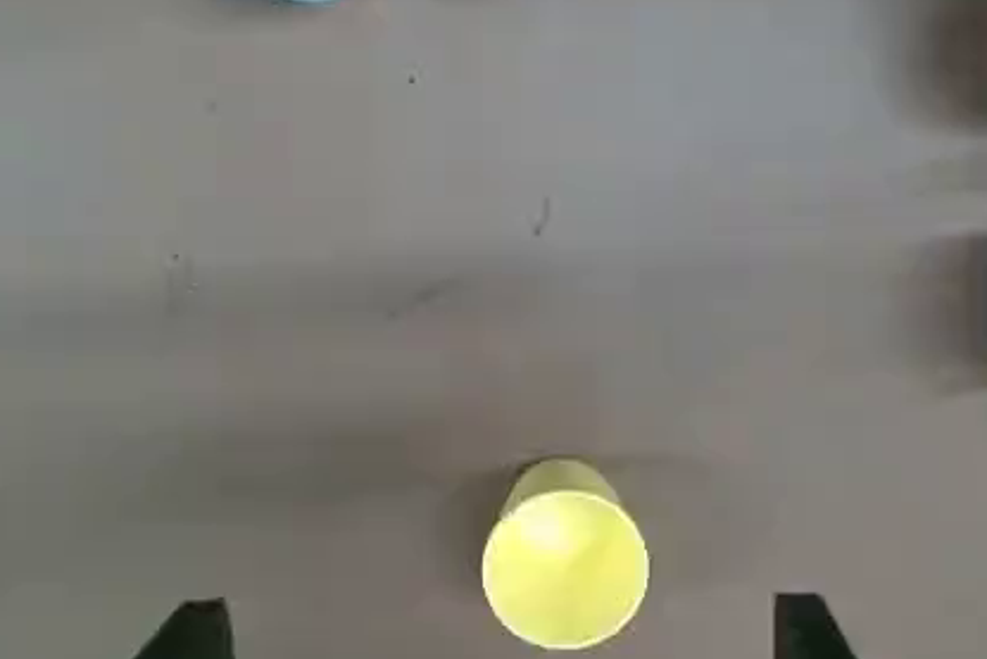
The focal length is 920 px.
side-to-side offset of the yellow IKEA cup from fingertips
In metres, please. 0.009 m right
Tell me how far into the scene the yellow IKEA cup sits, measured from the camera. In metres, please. approximately 0.455 m
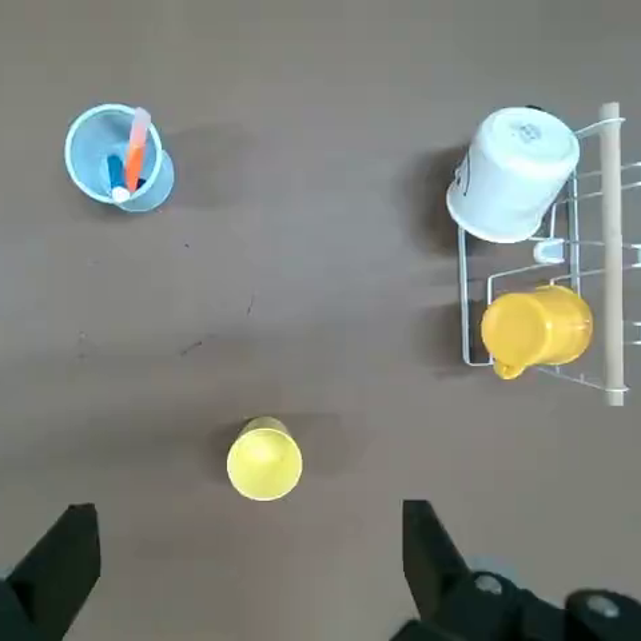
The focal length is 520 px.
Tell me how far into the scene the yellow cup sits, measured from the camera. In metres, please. approximately 0.558 m
